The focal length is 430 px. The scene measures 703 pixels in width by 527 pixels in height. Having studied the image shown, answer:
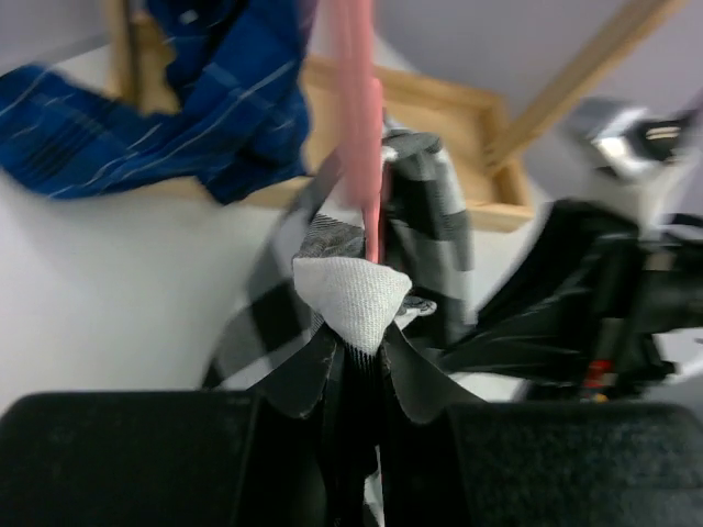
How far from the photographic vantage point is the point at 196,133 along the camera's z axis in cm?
29.0

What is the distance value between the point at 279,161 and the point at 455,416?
40.4 cm

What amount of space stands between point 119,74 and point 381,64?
0.431 meters

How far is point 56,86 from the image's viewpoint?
0.481 meters

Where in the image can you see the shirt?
(434, 210)

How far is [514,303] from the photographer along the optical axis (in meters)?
0.254

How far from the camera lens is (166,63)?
1.837 feet

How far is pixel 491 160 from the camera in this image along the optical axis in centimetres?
68.2

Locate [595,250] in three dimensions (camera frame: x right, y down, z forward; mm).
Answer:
(123, -7, 220)

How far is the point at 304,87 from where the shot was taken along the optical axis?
0.642m

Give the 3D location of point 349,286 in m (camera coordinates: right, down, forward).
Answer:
(-0.002, 0.006, 0.111)

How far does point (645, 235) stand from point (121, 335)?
45.2 cm

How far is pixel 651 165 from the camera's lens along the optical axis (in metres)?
0.217

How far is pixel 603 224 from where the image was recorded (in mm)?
226

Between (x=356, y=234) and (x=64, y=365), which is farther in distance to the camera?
(x=64, y=365)

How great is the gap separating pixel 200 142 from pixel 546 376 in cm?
27.8

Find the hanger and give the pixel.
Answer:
(361, 122)

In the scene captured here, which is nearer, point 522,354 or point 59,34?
point 522,354

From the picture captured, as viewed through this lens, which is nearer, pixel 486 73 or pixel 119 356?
pixel 119 356
